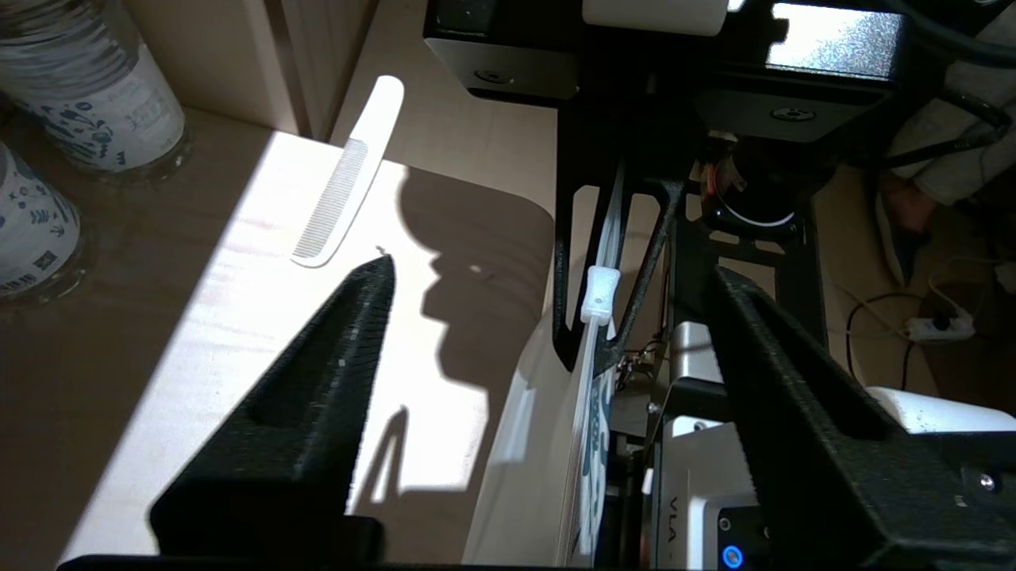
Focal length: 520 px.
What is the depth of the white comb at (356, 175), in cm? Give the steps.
Real span: about 2.8 cm
Edge pixels: (335, 165), (373, 183)
Apparent span = sqrt((373 - 335)^2 + (183 - 165)^2) = 42 px
Depth = focal length * real span / apparent span = 520 * 2.8 / 42 = 34.7 cm
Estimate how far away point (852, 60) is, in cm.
11.4
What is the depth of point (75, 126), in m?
0.264
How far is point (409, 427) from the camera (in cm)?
29.5
